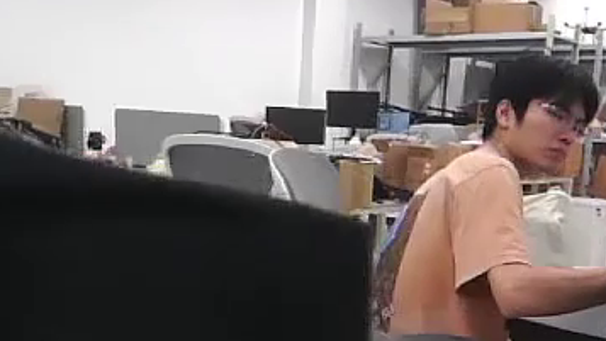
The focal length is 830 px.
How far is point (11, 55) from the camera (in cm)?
405.1
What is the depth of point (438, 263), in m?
1.508
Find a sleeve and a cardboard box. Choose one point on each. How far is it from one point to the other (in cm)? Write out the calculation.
Sleeve: pixel (488, 204), depth ≈ 148.8 cm
Cardboard box: pixel (491, 17), depth ≈ 532.8 cm
Gap across the image ≈ 163.7 cm
Depth gap = 532.8 − 148.8 = 384.0 cm
Distance = √(gap across the image² + depth gap²) = √(163.7² + 384.0²) = 417.4 cm
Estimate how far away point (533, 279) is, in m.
1.371
